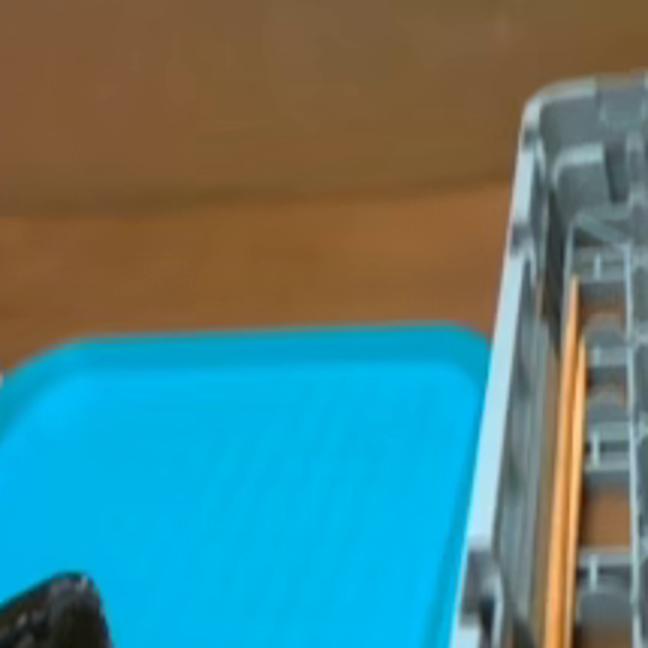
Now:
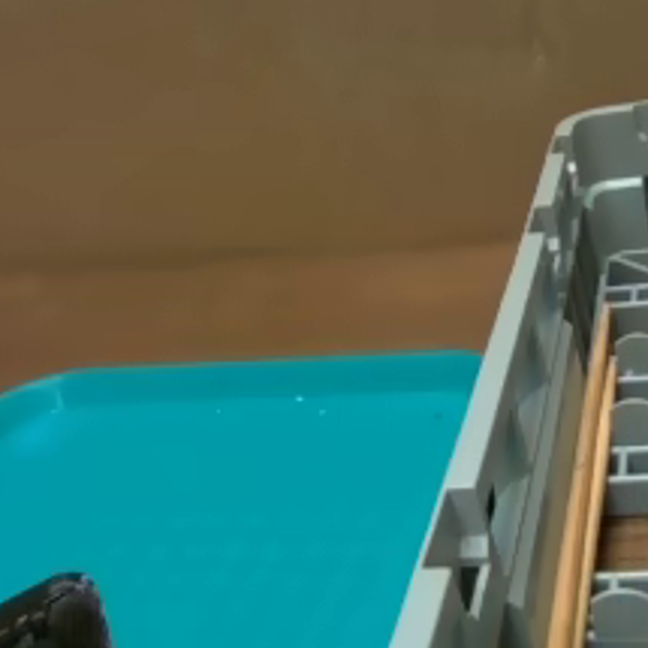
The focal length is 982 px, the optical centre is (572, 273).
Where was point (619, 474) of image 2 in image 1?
[593, 459]
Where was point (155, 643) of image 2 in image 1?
[211, 613]
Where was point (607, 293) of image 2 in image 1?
[573, 264]
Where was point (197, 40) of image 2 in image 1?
[165, 3]
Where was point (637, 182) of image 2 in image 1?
[599, 155]
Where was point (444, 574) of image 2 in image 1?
[475, 622]
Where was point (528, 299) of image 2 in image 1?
[517, 326]
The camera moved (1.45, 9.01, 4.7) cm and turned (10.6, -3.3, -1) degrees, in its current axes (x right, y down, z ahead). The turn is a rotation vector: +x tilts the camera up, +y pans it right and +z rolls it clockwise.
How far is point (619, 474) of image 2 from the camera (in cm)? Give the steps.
In image 1: (593, 459)
Lens distortion: small
With the camera's turn undone = (593, 459) rotated by (-10.6, 3.3, 1) degrees = (648, 658)
Disparity in y = 658 - 474 = 184 px
Pixels from centre = 658 - 273 = 385 px
Depth = (focal length × move down - pixels from centre × move ahead) / disparity = (982 × 9.01 - 385 × 4.7) / 184 = (8847.82 - 1809.5) / 184 = 7038.32 / 184 = 38.3 cm
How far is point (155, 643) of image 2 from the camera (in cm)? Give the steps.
In image 1: (211, 613)
Lens distortion: small
With the camera's turn undone = (211, 613) rotated by (-10.6, 3.3, 1) degrees = (238, 817)
Disparity in y = 817 - 643 = 174 px
Pixels from centre = 817 - 273 = 544 px
Depth = (focal length × move down - pixels from centre × move ahead) / disparity = (982 × 9.01 - 544 × 4.7) / 174 = (8847.82 - 2556.8) / 174 = 6291.02 / 174 = 36.2 cm
